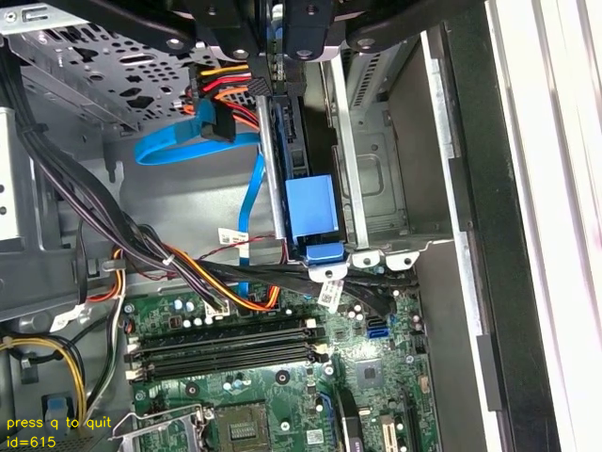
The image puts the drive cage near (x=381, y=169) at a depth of 32.3 centimetres.
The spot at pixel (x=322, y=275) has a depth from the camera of 16.8 centimetres.
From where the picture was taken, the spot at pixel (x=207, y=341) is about 29.4 centimetres away.
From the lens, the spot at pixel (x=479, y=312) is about 15.8 centimetres away.
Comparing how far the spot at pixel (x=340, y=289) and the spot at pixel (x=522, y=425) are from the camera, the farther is the spot at pixel (x=340, y=289).
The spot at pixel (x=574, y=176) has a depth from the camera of 33.0 centimetres.
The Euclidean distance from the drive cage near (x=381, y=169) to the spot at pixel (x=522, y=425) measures 21.6 centimetres.
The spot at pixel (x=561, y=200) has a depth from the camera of 32.9 centimetres.
